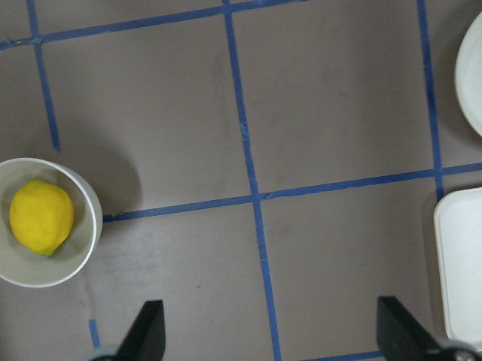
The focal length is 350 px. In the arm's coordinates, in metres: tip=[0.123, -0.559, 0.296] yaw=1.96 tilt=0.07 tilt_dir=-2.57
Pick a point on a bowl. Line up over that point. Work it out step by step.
Bowl: pixel (25, 268)
Going straight down, the gripper lands at: (255, 213)
Error right in the image ≈ -0.281 m
Error up in the image ≈ -0.055 m
Image right, in the arm's axes = (cos(yaw), sin(yaw)) = (cos(1.96), sin(1.96)) = (-0.379, 0.925)
Image up, in the arm's axes = (-sin(yaw), cos(yaw)) = (-0.925, -0.379)
Move = error right × image right + error up × image up = -0.281 × (-0.379, 0.925) + (-0.055) × (-0.925, -0.379) = (0.157, -0.239) m
New position = tip + move = (0.123, -0.559) + (0.157, -0.239) = (0.280, -0.798) m
Distance to move = √(0.157² + (-0.239)²) = 0.286 m
Already lined up (within 0.02 m)? 0.286 ≥ 0.02, so no
